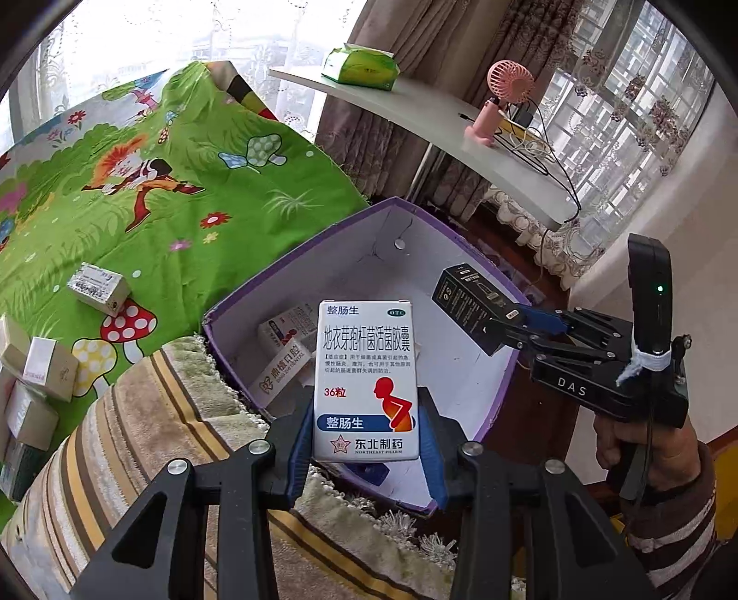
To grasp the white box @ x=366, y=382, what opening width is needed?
4.0 cm
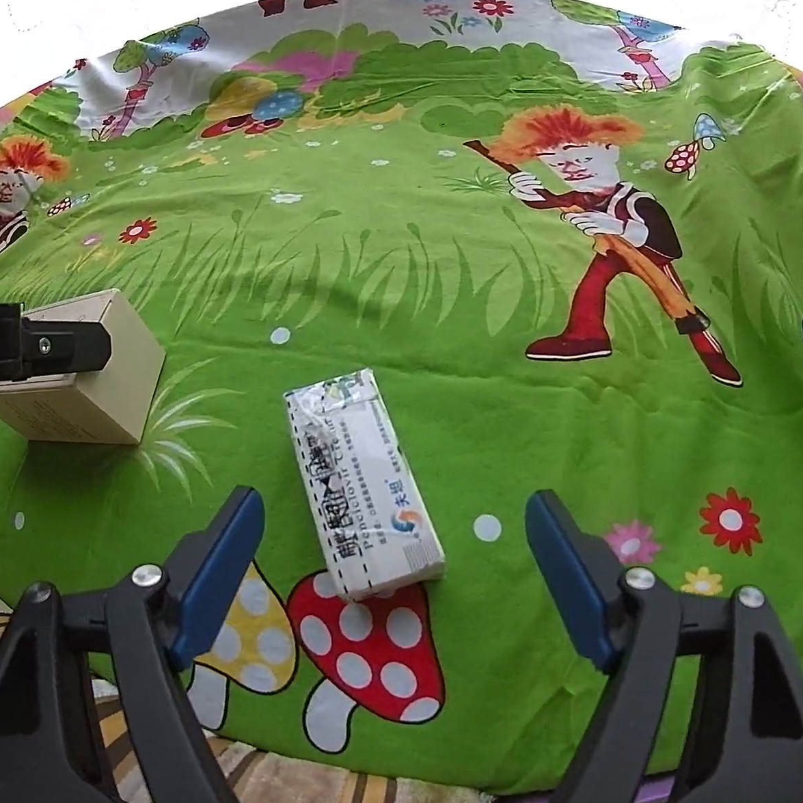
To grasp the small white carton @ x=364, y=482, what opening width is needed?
3.3 cm
